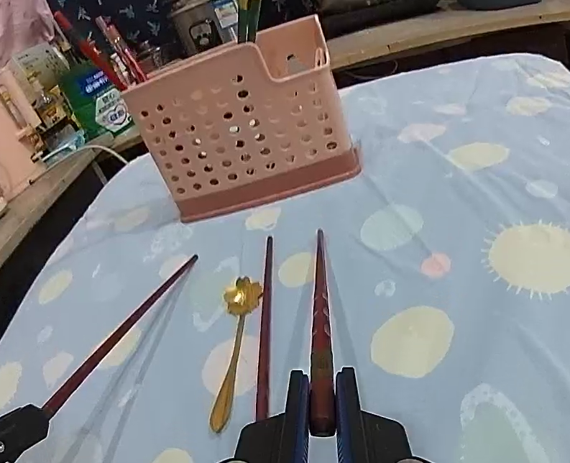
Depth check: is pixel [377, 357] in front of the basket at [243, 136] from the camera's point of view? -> Yes.
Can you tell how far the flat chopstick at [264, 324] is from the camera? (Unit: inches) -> It's 10.9 inches away.
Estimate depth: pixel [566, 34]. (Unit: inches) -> The depth is 29.9 inches.
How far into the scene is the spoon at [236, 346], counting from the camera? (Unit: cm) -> Looks like 27.4 centimeters.
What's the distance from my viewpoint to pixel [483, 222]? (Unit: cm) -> Maybe 27.7 centimeters.
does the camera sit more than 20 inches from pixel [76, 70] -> Yes.
